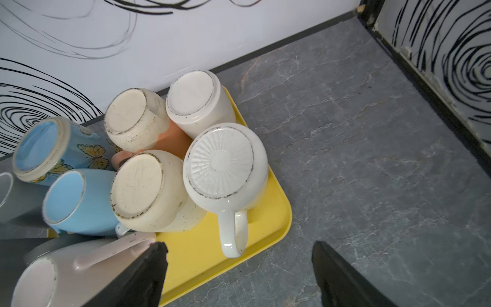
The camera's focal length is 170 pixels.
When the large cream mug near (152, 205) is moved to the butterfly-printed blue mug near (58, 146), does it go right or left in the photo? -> left
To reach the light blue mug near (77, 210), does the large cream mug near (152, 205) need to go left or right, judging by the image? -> left
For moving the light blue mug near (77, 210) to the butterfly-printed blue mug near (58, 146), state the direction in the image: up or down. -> up
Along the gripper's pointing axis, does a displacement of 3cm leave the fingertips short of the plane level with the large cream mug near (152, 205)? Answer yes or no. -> yes
